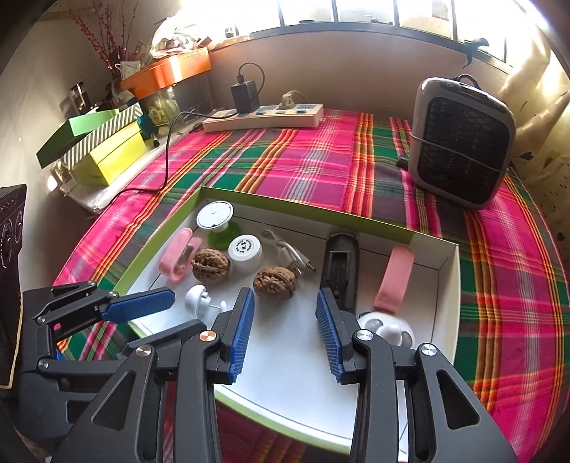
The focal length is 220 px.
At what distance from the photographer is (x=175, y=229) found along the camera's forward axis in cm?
19.3

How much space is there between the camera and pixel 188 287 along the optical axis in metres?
0.175

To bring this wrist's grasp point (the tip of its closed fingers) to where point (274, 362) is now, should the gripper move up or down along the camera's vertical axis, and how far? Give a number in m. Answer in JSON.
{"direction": "down", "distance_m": 0.045}

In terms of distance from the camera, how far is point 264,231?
20.0 centimetres

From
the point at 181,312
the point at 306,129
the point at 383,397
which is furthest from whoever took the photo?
the point at 306,129

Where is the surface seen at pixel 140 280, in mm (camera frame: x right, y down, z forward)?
(-127, 37, 164)

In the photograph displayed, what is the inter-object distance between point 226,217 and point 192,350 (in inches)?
4.96

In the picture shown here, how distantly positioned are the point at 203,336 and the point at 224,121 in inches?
17.26

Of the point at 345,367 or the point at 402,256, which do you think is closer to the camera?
the point at 345,367

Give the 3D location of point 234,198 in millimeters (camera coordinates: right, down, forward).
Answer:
(-46, -38, 202)

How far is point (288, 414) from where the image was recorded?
105 millimetres

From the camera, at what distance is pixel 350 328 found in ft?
0.276

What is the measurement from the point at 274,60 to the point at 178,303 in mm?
575

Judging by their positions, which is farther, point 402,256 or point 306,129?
point 306,129

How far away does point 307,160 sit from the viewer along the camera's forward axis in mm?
276

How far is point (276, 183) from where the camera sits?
25.2 cm

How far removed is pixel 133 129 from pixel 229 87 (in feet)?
0.985

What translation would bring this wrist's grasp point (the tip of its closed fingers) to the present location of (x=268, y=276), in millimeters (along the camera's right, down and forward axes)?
(-11, -11, 18)

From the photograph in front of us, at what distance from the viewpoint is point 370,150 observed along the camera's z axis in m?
0.284

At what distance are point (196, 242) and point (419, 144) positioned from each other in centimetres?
24.2

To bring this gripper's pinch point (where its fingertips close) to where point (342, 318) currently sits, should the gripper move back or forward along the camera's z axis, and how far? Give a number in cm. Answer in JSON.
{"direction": "back", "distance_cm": 3.8}

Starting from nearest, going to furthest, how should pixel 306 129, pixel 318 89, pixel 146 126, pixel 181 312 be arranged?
pixel 181 312, pixel 306 129, pixel 318 89, pixel 146 126

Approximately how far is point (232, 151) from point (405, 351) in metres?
0.351

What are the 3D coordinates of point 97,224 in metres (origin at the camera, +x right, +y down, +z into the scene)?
(-0.323, -0.026, 0.279)

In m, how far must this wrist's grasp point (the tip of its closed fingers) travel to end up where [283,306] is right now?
0.029

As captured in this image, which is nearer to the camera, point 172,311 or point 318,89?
point 172,311

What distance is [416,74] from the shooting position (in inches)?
12.14
